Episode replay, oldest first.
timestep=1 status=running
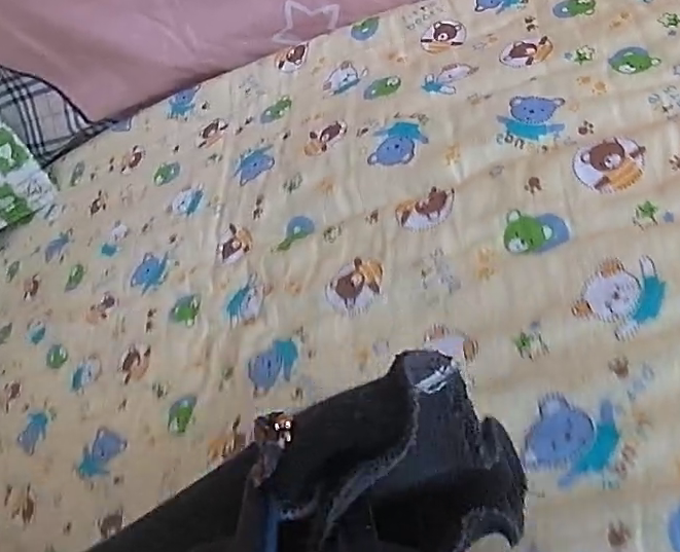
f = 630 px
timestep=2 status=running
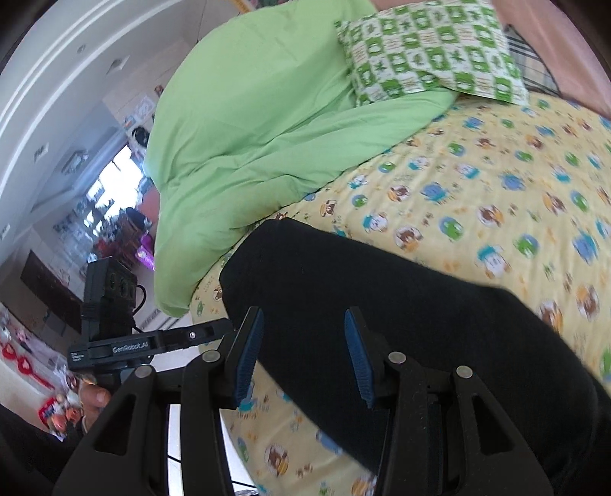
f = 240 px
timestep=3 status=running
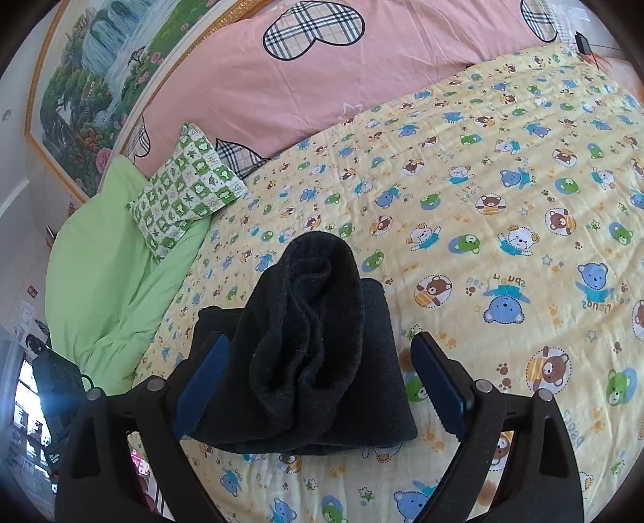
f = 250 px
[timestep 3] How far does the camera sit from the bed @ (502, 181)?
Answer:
approx. 18.6 cm
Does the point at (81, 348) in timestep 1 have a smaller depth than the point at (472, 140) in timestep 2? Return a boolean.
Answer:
false
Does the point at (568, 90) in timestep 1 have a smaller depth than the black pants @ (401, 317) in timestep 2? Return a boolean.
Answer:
false
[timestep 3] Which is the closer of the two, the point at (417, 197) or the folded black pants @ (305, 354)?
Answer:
the folded black pants @ (305, 354)
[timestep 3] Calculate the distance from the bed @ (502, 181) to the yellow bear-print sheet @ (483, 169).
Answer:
approx. 3.1 cm
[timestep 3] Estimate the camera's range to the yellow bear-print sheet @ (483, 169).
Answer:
approx. 21.0 cm
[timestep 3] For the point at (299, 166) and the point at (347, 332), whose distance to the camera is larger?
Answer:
the point at (299, 166)
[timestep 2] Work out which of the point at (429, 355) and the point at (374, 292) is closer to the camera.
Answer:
the point at (429, 355)
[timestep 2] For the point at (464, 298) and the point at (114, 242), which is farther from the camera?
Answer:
the point at (114, 242)
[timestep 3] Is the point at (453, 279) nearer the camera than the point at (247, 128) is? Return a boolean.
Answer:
true
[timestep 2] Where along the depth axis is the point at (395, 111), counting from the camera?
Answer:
approx. 31.7 cm
